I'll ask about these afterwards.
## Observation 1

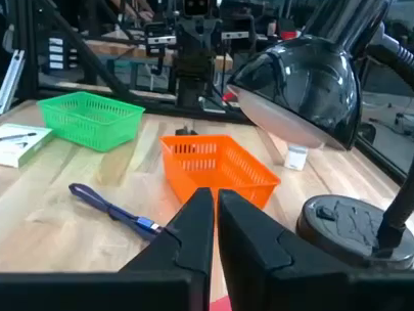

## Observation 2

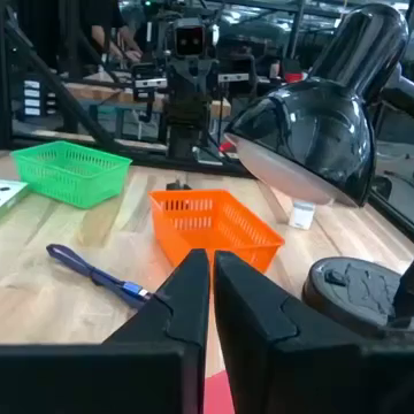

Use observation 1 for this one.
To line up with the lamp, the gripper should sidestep right.
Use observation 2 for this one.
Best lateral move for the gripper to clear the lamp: left.
